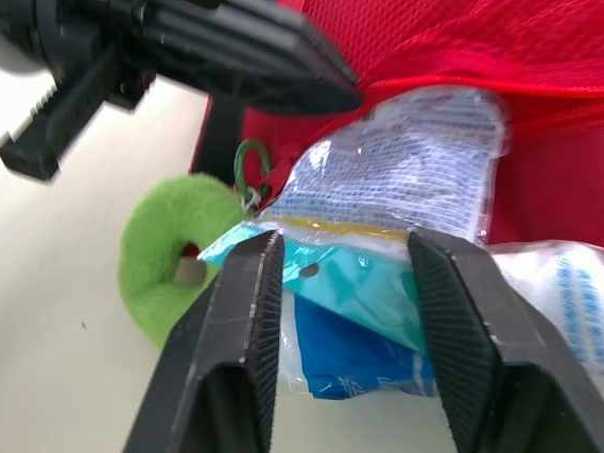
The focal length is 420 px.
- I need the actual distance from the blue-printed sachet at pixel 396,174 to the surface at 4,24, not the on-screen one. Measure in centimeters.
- 12.0 centimeters
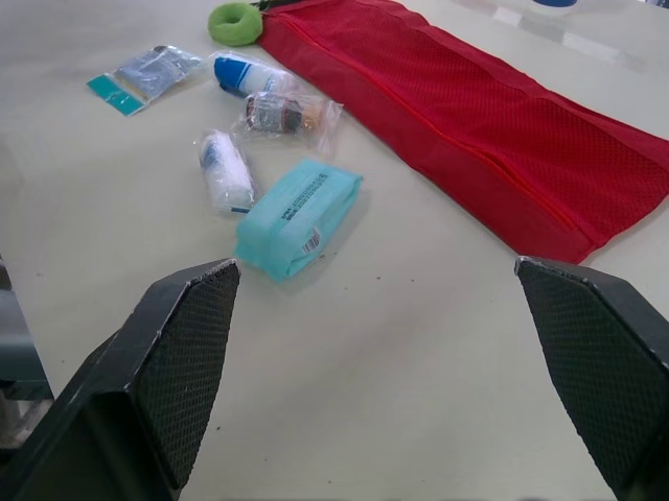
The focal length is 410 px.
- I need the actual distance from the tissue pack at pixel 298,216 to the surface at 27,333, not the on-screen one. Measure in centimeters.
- 16.8 centimeters
